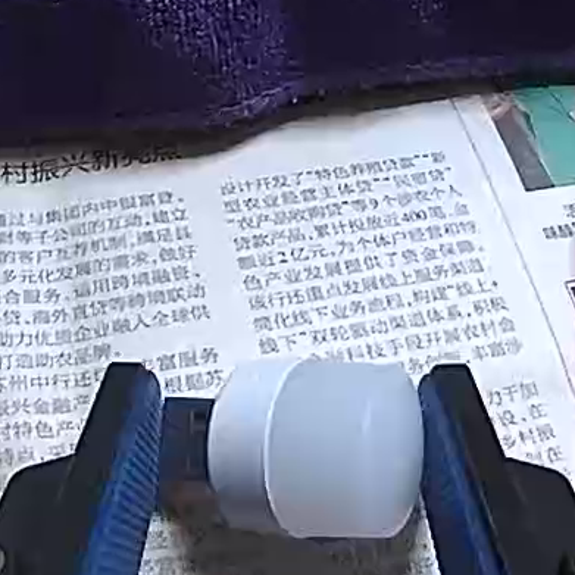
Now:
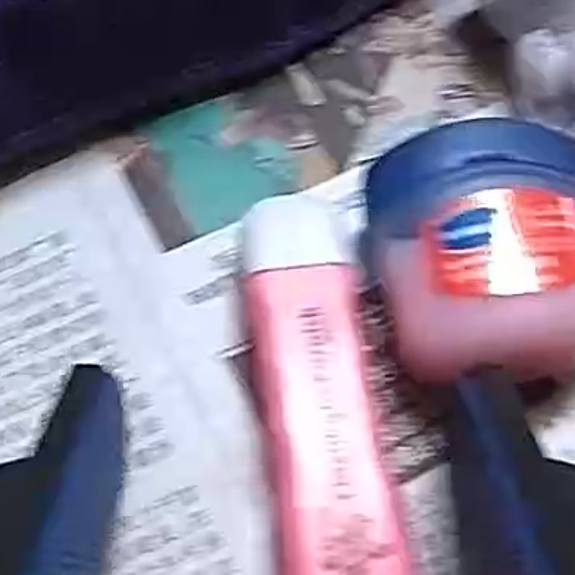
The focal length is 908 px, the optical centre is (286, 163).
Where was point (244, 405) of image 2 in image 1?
out of view
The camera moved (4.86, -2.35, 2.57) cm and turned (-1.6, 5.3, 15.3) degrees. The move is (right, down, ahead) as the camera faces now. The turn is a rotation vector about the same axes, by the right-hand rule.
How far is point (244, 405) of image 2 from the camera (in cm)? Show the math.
In image 1: out of view, so can't triangulate
Depth by eye ≈ 12.9 cm
